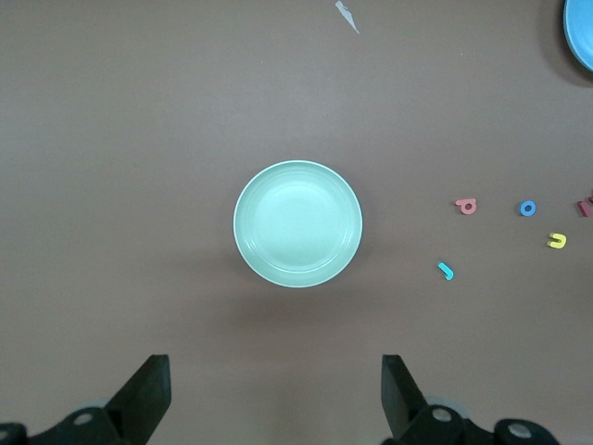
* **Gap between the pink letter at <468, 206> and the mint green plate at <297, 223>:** 0.156 m
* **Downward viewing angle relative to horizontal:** 82 deg
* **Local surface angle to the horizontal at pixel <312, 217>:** 1 deg
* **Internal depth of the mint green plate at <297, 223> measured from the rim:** 0.021 m
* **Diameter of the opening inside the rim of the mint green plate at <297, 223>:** 0.185 m
